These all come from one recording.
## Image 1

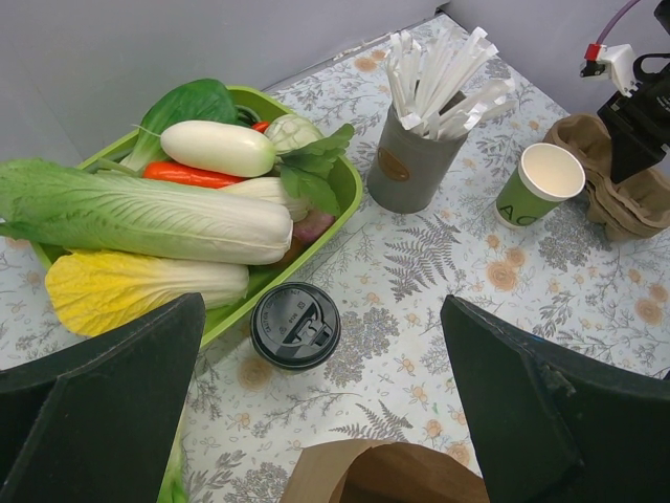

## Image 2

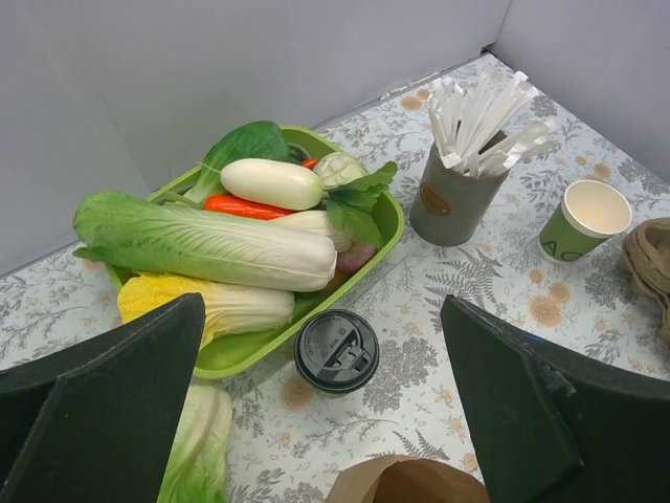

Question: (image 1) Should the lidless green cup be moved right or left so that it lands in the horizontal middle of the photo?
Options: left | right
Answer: left

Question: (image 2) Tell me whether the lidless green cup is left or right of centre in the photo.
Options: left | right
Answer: right

